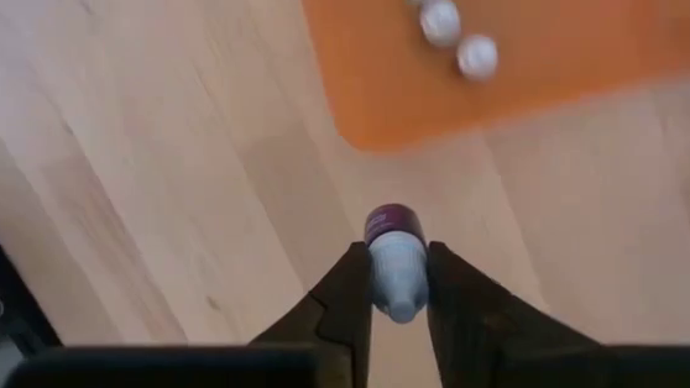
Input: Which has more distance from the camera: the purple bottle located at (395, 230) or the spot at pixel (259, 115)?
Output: spot at pixel (259, 115)
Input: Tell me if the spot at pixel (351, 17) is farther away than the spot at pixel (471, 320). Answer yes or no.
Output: Yes
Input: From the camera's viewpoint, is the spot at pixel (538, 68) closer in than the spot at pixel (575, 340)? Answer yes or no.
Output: No
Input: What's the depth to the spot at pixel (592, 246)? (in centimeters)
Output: 23.9
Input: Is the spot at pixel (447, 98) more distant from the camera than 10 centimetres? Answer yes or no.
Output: Yes
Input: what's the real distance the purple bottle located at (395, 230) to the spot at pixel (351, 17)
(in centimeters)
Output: 16.7
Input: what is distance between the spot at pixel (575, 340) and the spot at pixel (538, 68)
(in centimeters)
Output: 20.5
